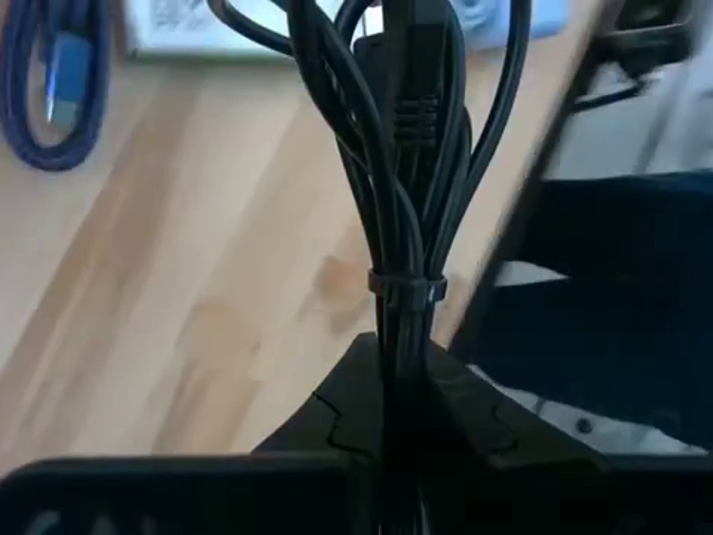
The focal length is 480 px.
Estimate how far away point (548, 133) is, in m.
0.28
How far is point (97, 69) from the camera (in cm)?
15.5
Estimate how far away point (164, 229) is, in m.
0.18
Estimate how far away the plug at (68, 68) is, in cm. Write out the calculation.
Actual size ~ 2.8 cm
Endpoints: (60, 126), (73, 35)
Apparent size = sqrt((73 - 60)**2 + (126 - 35)**2) = 92 px
Distance from the camera = focal length * actual size / apparent size = 480 * 2.8 / 92 = 14.6 cm
